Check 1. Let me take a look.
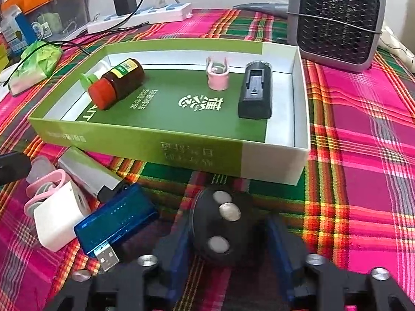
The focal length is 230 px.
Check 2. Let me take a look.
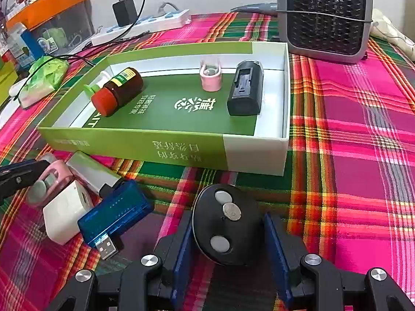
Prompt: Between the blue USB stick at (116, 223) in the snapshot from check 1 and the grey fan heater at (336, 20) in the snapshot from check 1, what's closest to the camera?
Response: blue USB stick

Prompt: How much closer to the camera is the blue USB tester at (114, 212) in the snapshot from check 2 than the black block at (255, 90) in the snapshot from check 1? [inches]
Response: 1.8

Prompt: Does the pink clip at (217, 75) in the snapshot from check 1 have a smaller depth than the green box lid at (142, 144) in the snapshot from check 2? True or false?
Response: False.

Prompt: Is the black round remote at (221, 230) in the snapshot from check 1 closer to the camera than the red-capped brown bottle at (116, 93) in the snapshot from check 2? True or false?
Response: True.

